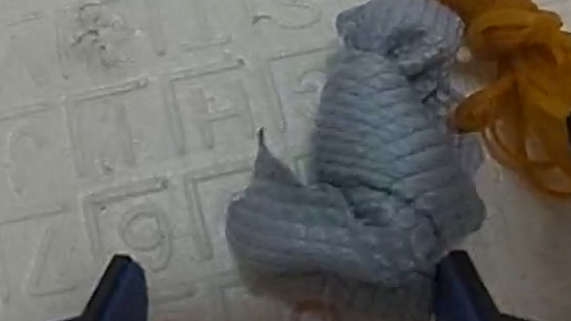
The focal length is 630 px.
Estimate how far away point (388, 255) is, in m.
0.108
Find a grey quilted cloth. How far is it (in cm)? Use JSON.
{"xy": [386, 201], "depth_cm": 11.4}
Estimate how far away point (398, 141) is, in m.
0.122
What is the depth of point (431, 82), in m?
0.136
